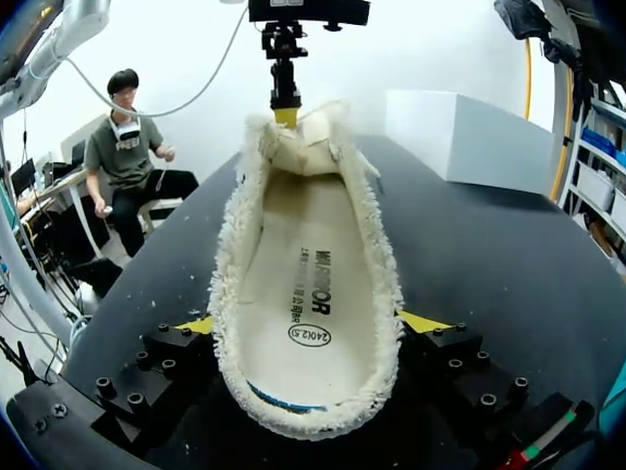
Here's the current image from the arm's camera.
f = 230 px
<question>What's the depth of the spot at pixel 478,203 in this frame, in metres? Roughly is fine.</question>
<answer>approx. 0.25 metres</answer>
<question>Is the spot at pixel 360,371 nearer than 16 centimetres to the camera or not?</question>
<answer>yes</answer>
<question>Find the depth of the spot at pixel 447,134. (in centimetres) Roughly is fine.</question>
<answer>approx. 29 centimetres</answer>
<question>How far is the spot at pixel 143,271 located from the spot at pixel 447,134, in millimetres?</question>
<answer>approx. 424 millimetres</answer>
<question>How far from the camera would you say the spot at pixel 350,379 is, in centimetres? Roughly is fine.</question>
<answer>approx. 8 centimetres</answer>
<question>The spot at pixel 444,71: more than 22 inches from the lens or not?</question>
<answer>yes</answer>
